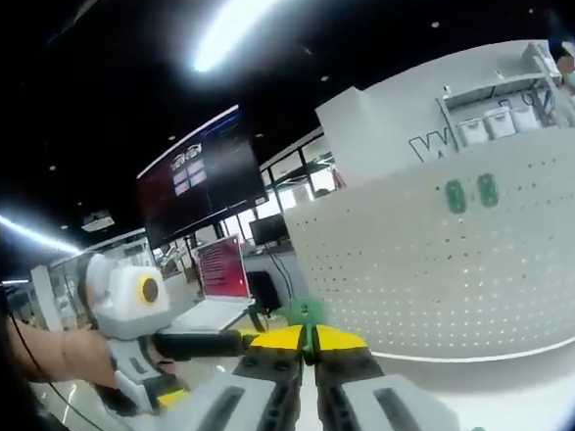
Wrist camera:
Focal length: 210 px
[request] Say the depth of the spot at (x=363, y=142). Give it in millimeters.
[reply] 2524 millimeters
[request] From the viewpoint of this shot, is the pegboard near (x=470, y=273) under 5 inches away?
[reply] no
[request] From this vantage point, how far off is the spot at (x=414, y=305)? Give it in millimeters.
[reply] 281 millimeters
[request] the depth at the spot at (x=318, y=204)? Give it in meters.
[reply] 0.389 meters
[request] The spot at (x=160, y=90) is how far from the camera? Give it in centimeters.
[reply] 162.9 centimeters
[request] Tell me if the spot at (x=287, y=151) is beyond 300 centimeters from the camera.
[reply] yes
